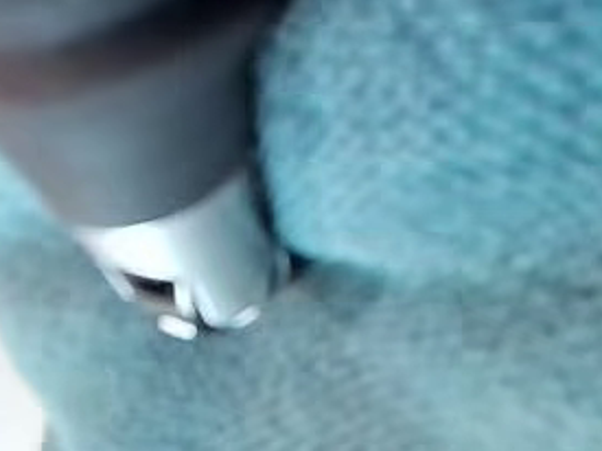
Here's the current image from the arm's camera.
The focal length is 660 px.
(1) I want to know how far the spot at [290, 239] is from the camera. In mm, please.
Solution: 82
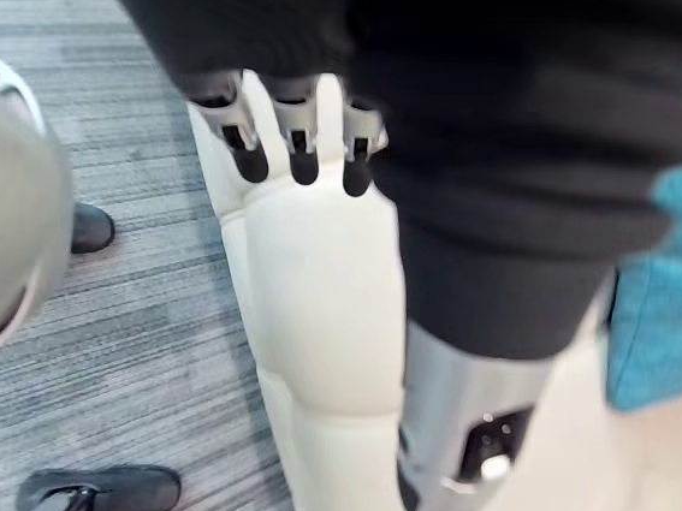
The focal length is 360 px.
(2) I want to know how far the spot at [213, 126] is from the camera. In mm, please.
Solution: 125
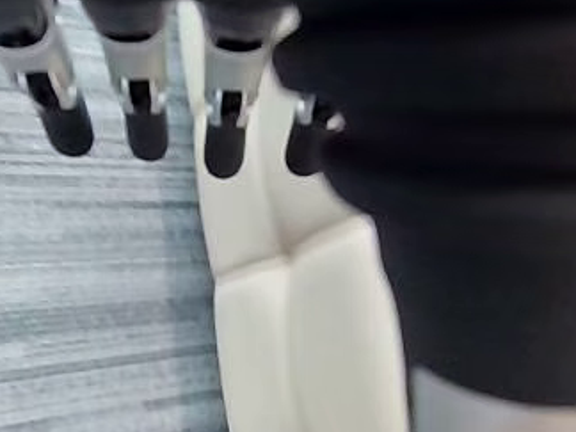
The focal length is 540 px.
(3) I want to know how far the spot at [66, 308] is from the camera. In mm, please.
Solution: 548
